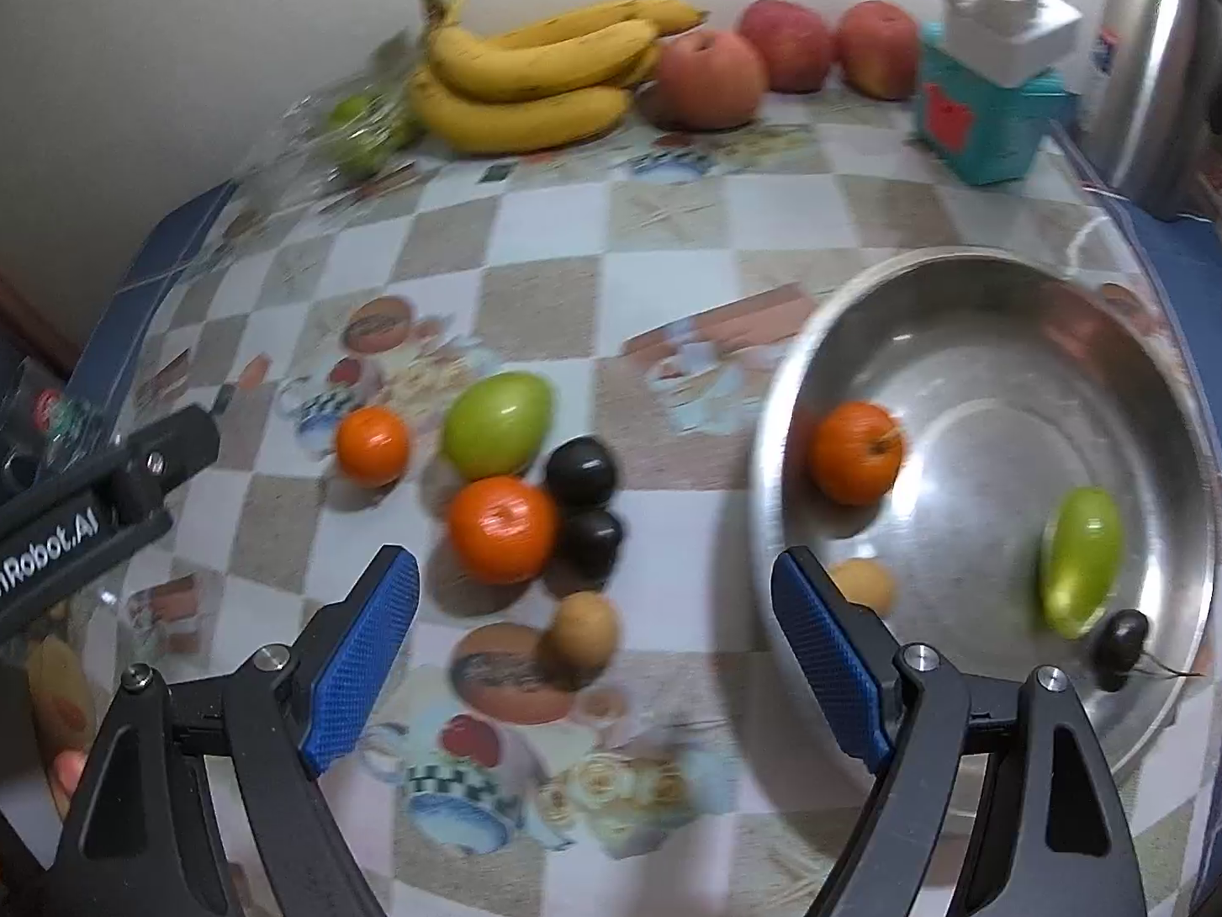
Question: Measured from the camera's view, what's the offset of the teal box located at <983, 129> from the small orange located at <502, 521> in left/right, up/down and forward/back?
1: 25.6cm left / 20.0cm up / 2.3cm forward 2: 25.6cm left / 20.0cm down / 2.3cm forward 3: 25.6cm right / 20.0cm down / 2.3cm forward 4: 25.6cm right / 20.0cm up / 2.3cm forward
Answer: 4

Question: is a 7cm opening between the fingers too small for the small orange located at <502, 521>?
1: No 2: Yes
Answer: 1

Question: hey, in this photo is the steel bowl located at <1021, 392> on the left or right side of the small orange located at <502, 521>?
1: right 2: left
Answer: 1

Question: Does the teal box located at <983, 129> need to move down or up in the image so that it reaches the steel bowl located at <1021, 392>?
1: down 2: up
Answer: 1

